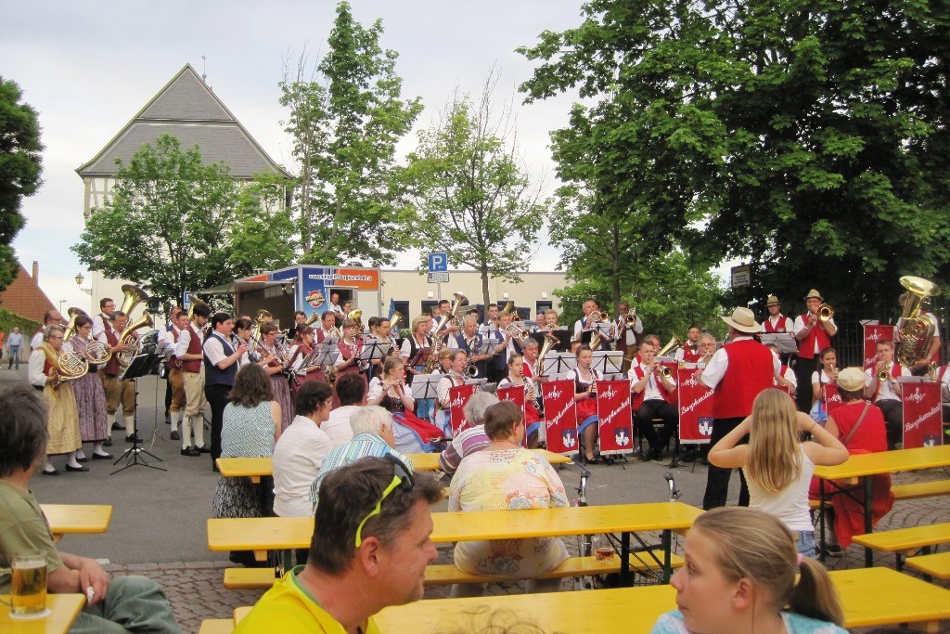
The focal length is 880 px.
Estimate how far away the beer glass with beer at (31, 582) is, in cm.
324.6
